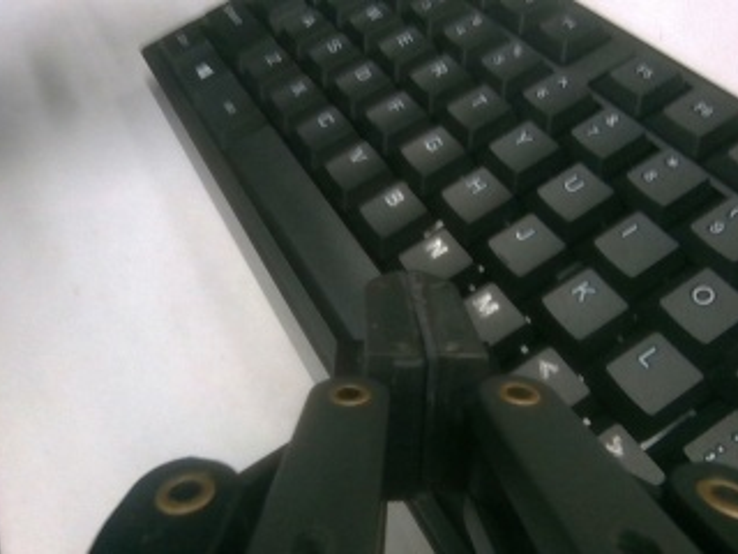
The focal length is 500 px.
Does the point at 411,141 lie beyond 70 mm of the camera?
yes

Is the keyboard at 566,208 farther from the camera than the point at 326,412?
yes

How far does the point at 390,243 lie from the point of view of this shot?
126 mm

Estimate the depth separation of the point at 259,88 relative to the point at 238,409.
34 mm

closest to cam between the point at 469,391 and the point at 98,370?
the point at 469,391

